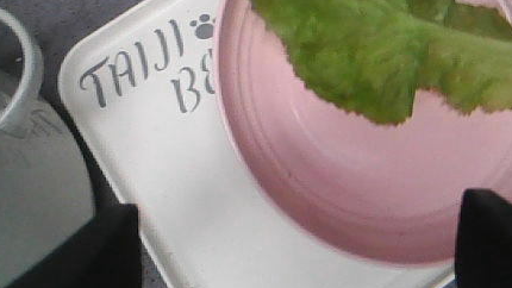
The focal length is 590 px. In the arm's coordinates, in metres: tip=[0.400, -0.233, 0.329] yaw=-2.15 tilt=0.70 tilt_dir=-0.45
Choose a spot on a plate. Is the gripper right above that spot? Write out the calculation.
Plate: pixel (376, 189)
Spot straight below the gripper: (328, 262)
Error right in the image ≈ 0.030 m
Error up in the image ≈ 0.044 m
Image right, in the arm's axes = (cos(yaw), sin(yaw)) = (cos(-2.15), sin(-2.15)) = (-0.547, -0.837)
Image up, in the arm's axes = (-sin(yaw), cos(yaw)) = (0.837, -0.547)
Move = error right × image right + error up × image up = 0.030 × (-0.547, -0.837) + 0.044 × (0.837, -0.547) = (0.020, -0.049) m
Goal = tip + move = (0.400, -0.233) + (0.020, -0.049) = (0.420, -0.282) m
Length of the move = √(0.020² + (-0.049)²) = 0.053 m
Lined up (within 0.02 m)? 0.053 ≥ 0.02, so no
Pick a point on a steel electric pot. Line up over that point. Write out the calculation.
Steel electric pot: pixel (8, 180)
Spot straight below the gripper: (328, 262)
Error right in the image ≈ -0.147 m
Error up in the image ≈ 0.034 m
Image right, in the arm's axes = (cos(yaw), sin(yaw)) = (cos(-2.15), sin(-2.15)) = (-0.547, -0.837)
Image up, in the arm's axes = (-sin(yaw), cos(yaw)) = (0.837, -0.547)
Move = error right × image right + error up × image up = -0.147 × (-0.547, -0.837) + 0.034 × (0.837, -0.547) = (0.109, 0.104) m
Goal = tip + move = (0.400, -0.233) + (0.109, 0.104) = (0.509, -0.129) m
Length of the move = √(0.109² + 0.104²) = 0.151 m
Already lined up (within 0.02 m)? 0.151 ≥ 0.02, so no
